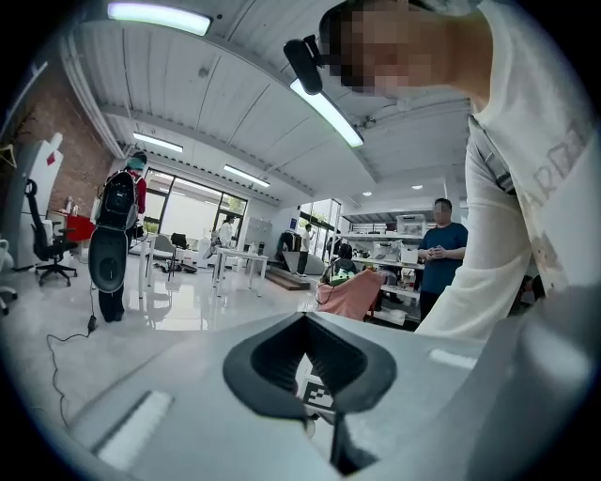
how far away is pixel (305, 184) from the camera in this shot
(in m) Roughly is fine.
About 3.89 metres.
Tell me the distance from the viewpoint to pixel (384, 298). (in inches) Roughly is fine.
About 99 inches.
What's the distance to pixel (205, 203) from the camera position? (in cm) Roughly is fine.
Around 405 centimetres.
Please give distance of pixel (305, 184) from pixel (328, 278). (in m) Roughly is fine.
Around 3.04 metres.
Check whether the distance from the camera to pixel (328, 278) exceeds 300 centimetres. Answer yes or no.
No
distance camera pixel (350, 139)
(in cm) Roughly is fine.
I'd say 161 centimetres.
